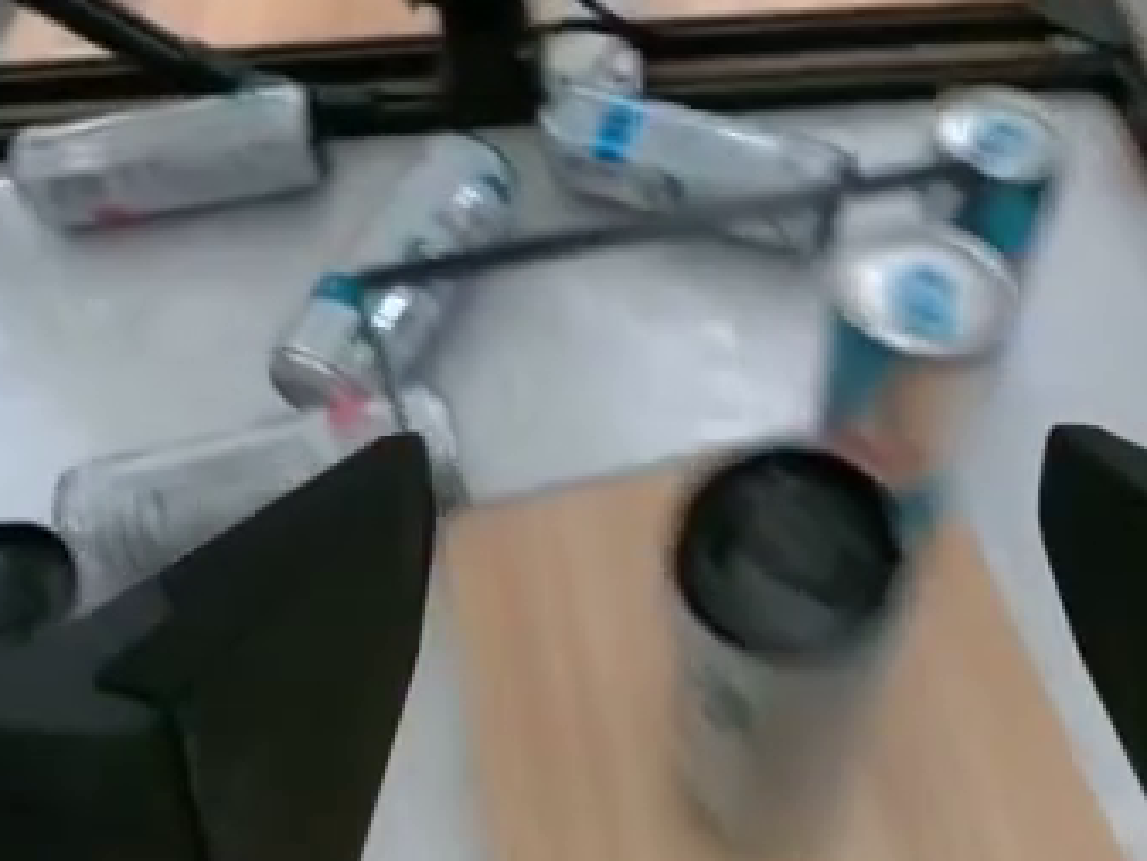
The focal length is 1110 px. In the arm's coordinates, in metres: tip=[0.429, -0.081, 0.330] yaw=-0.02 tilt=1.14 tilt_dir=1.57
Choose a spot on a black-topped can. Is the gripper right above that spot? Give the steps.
Black-topped can: pixel (791, 556)
Where the gripper would land: below the picture
Offset right in the picture: about 0.021 m
Offset up in the picture: about 0.074 m
Picture right, in the arm's axes = (cos(yaw), sin(yaw)) = (cos(-0.02), sin(-0.02)) = (1.000, -0.020)
Picture up, in the arm's axes = (-sin(yaw), cos(yaw)) = (0.020, 1.000)
Move = offset right * picture right + offset up * picture up = 0.021 * (1.000, -0.020) + 0.074 * (0.020, 1.000) = (0.022, 0.074) m
Target = tip + move = (0.429, -0.081) + (0.022, 0.074) = (0.451, -0.007) m
Length of the move = sqrt(0.022^2 + 0.074^2) = 0.077 m
Lined up (within 0.02 m)? 0.077 >= 0.02, so no
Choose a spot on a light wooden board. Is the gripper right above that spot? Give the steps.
Light wooden board: pixel (971, 842)
Where the gripper would land: below the picture
Offset right in the picture: about 0.086 m
Offset up in the picture: about 0.063 m
Picture right, in the arm's axes = (cos(yaw), sin(yaw)) = (cos(-0.02), sin(-0.02)) = (1.000, -0.020)
Picture up, in the arm's axes = (-sin(yaw), cos(yaw)) = (0.020, 1.000)
Move = offset right * picture right + offset up * picture up = 0.086 * (1.000, -0.020) + 0.063 * (0.020, 1.000) = (0.087, 0.061) m
Target = tip + move = (0.429, -0.081) + (0.087, 0.061) = (0.516, -0.020) m
Length of the move = sqrt(0.087^2 + 0.061^2) = 0.106 m
Lined up (within 0.02 m)? 0.106 >= 0.02, so no
